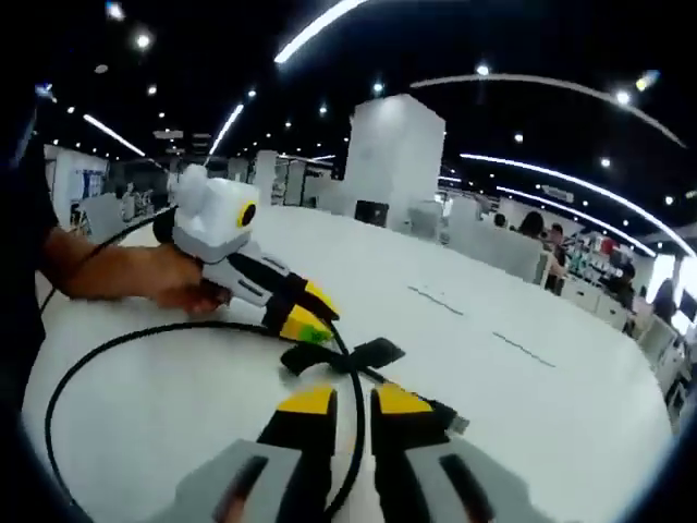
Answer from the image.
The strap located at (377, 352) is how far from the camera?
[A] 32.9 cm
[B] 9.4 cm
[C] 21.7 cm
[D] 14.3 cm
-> C
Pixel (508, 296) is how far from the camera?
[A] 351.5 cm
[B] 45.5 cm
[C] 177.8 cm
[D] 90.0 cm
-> B
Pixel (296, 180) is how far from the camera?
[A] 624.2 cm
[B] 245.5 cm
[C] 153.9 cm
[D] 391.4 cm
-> A
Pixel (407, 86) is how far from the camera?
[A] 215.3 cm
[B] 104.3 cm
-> A
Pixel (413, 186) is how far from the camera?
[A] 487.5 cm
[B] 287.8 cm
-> B
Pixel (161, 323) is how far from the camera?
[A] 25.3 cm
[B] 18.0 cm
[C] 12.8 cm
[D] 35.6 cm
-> B
